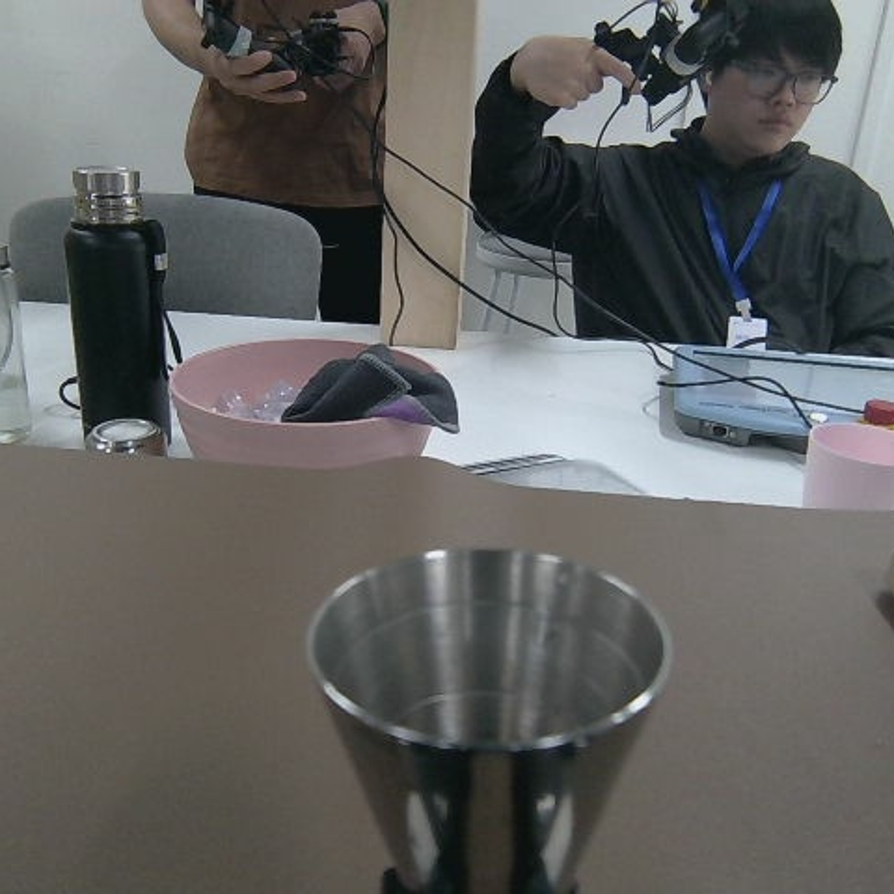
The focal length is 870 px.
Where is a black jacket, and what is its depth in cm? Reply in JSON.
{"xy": [613, 205], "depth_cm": 129.1}
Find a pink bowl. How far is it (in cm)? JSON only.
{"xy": [250, 367], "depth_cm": 69.3}
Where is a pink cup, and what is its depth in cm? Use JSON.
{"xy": [863, 466], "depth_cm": 56.6}
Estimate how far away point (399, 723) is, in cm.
13.2
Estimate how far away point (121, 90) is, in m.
2.19
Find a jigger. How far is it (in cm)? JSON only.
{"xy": [490, 678], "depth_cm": 13.7}
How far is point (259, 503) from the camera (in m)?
0.42
